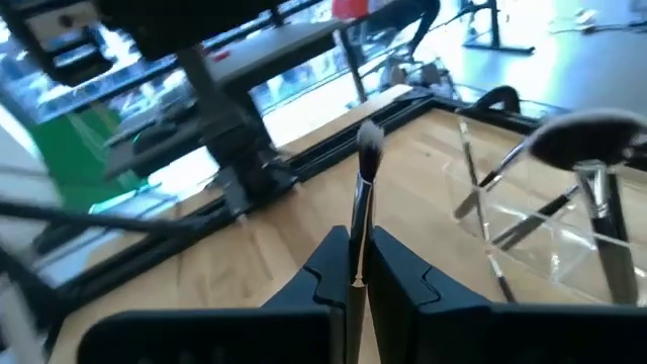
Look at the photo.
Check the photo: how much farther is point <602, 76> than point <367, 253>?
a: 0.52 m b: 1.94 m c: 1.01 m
b
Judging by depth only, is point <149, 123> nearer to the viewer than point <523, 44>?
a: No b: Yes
b
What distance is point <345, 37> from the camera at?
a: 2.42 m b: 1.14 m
a
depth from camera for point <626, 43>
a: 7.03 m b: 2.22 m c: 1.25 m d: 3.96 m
b
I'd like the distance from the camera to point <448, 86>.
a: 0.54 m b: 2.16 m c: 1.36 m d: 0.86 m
b
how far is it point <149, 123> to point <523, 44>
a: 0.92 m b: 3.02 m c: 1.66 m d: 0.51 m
b
